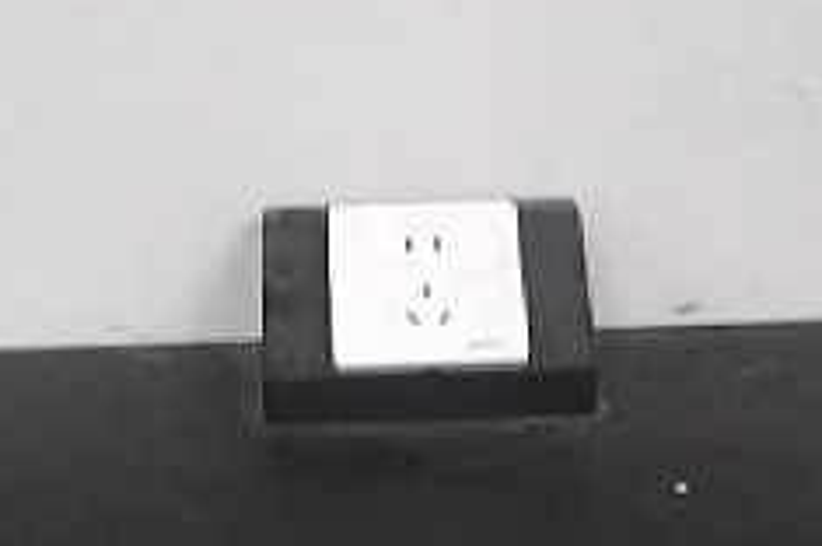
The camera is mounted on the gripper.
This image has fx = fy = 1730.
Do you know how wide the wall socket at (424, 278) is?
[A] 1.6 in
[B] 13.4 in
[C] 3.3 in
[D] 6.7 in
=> C
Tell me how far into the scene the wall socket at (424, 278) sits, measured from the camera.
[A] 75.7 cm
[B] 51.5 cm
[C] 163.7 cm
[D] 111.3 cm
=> A
